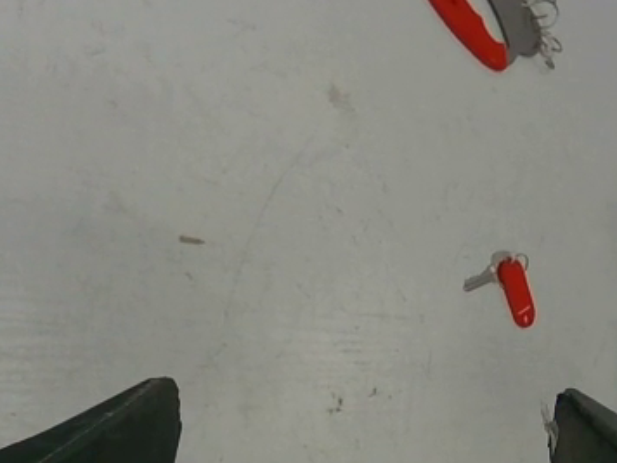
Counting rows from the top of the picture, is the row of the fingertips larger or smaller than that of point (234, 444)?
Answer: smaller
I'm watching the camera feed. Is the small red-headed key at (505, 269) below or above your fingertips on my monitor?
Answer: above
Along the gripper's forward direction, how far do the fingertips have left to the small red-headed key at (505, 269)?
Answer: approx. 23.4 centimetres
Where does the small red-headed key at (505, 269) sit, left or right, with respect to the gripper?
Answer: right
